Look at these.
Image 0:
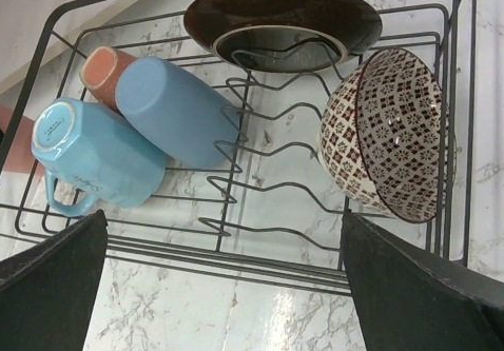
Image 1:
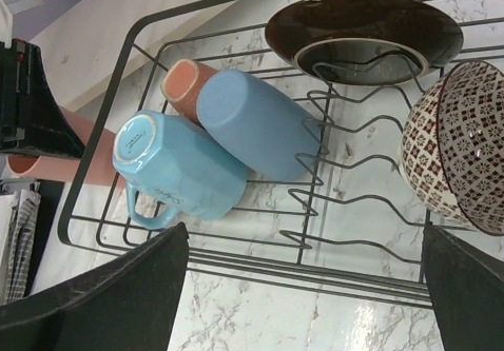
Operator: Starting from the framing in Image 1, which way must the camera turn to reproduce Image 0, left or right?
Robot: right
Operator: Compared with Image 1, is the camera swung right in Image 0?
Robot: yes
